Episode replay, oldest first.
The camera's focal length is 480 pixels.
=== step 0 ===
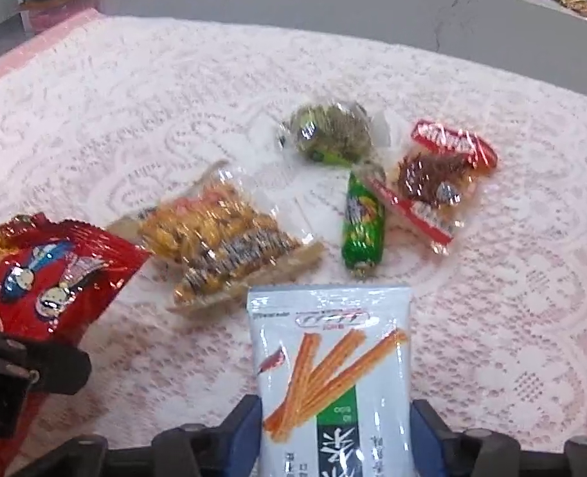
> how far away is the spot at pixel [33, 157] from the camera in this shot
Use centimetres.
Around 36.1 cm
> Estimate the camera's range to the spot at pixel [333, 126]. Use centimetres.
Around 31.5 cm
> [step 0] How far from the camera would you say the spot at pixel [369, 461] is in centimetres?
Around 12.2 cm
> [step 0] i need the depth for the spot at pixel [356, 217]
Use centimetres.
Around 25.4 cm
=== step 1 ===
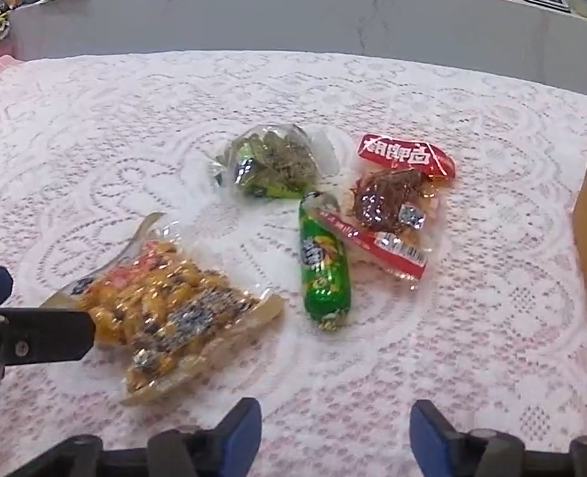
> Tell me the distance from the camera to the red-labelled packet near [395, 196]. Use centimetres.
Around 26.5 cm
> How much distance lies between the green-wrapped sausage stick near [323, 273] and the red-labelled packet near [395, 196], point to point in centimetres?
Around 7.4 cm
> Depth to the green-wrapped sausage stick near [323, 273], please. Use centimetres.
Around 21.9 cm
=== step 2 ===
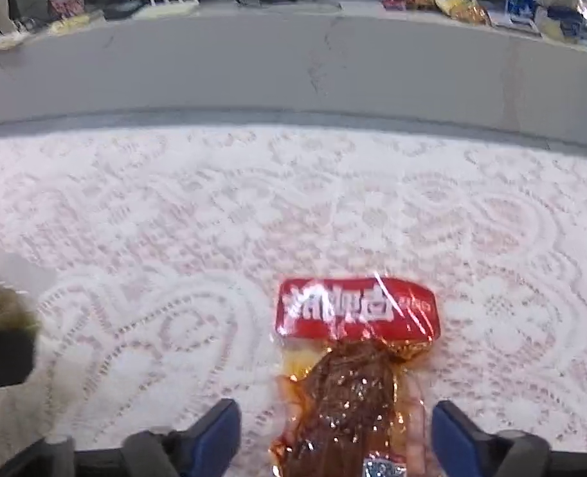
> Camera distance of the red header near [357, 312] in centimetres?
Around 18.5 cm
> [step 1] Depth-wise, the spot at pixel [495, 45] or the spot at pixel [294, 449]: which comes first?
The spot at pixel [294, 449]
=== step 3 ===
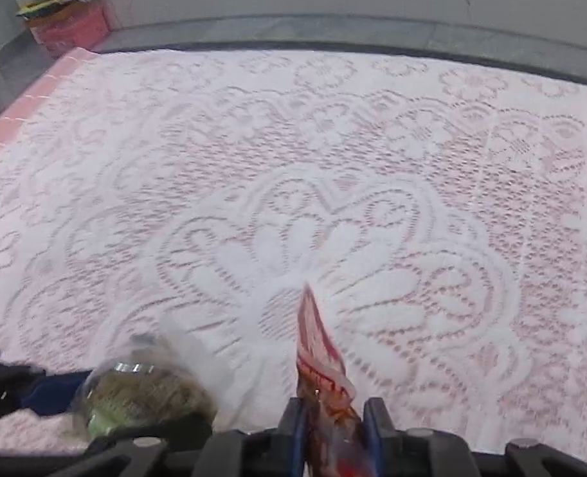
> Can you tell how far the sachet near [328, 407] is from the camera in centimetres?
Around 13.2 cm
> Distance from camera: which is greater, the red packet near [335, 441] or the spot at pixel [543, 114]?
The spot at pixel [543, 114]
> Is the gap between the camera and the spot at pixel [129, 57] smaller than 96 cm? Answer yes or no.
Yes
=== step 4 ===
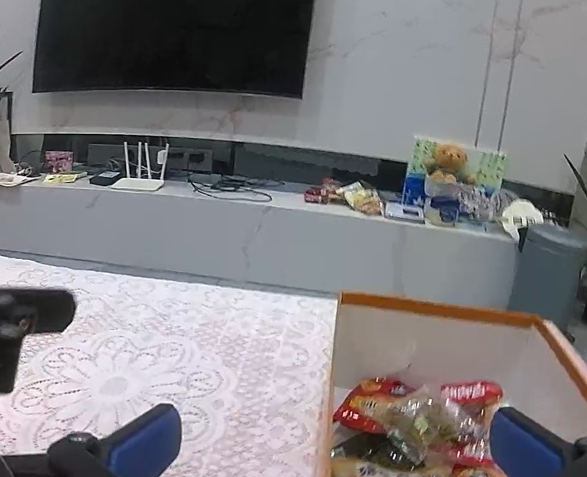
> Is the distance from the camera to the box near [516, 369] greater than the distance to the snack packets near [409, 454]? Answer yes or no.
Yes
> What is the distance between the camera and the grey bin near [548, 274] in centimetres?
Around 141.9 cm
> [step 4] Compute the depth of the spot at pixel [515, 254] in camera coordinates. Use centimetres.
Around 160.4 cm
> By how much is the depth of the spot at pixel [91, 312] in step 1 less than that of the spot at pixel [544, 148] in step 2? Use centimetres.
101.8 cm
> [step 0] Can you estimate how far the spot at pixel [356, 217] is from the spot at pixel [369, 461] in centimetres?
Around 15.2 cm
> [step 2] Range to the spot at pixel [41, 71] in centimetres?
Around 143.1 cm
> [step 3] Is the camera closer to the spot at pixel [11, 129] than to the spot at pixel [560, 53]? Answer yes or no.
Yes
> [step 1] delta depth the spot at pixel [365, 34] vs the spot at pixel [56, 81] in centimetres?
Around 88.6 cm
